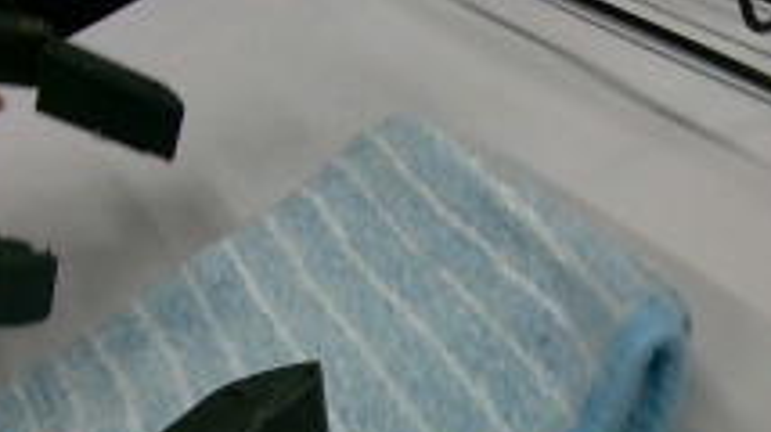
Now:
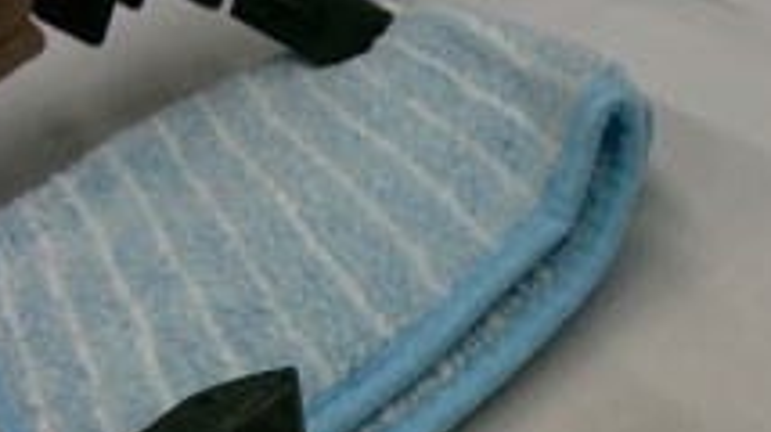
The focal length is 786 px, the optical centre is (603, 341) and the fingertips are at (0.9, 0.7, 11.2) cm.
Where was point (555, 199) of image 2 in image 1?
[593, 424]
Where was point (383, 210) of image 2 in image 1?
[415, 405]
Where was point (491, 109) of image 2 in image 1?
[527, 297]
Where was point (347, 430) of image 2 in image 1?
out of view
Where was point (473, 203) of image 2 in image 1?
[507, 406]
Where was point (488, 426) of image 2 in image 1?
out of view
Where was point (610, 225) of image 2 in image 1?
out of view
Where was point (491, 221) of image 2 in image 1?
out of view
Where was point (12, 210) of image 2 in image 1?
[44, 365]
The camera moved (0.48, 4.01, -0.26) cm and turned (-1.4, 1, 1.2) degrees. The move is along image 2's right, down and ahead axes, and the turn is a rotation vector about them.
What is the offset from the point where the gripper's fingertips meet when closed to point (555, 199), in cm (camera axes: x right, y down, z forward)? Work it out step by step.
Same point in image 1: (593, 424)
Lens distortion: small
With the camera's turn undone = (593, 424) rotated by (1.4, -1, -1.2) degrees = (581, 405)
Parallax in y = 405 - 199 = 206 px
Pixels from centre = 405 - 341 = 64 px
Depth = (focal length · move down - pixels from centre · move ahead) / parallax = (786 · 4.01 - 64 · (-0.26)) / 206 = (3151.86 - (-16.64)) / 206 = 3168.5 / 206 = 15.4 cm
Right of the camera = (x - centre x) · depth / focal length = (555 - 603) · 15.4 / 786 = -0.9 cm
Down from the camera = (y - centre y) · depth / focal length = (199 - 341) · 15.4 / 786 = -2.8 cm
Offset = (right, down, depth) - fingertips = (-0.9, -2.8, 15.4) - (0.9, 0.7, 11.2) = (-1.8, -3.5, 4.2) cm
Would closing now pinch that exact spot? no
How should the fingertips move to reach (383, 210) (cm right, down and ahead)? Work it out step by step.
Same point in image 1: (415, 405)
Lens distortion: small
With the camera's turn undone = (415, 405) rotated by (1.4, -1, -1.2) degrees = (402, 390)
Parallax in y = 390 - 210 = 180 px
Pixels from centre = 390 - 341 = 49 px
Depth = (focal length · move down - pixels from centre · move ahead) / parallax = (786 · 4.01 - 49 · (-0.26)) / 180 = (3151.86 - (-12.74)) / 180 = 3164.6 / 180 = 17.6 cm
Right of the camera = (x - centre x) · depth / focal length = (383 - 603) · 17.6 / 786 = -4.9 cm
Down from the camera = (y - centre y) · depth / focal length = (210 - 341) · 17.6 / 786 = -2.9 cm
Offset = (right, down, depth) - fingertips = (-4.9, -2.9, 17.6) - (0.9, 0.7, 11.2) = (-5.8, -3.6, 6.4) cm
Would closing now pinch that exact spot? no
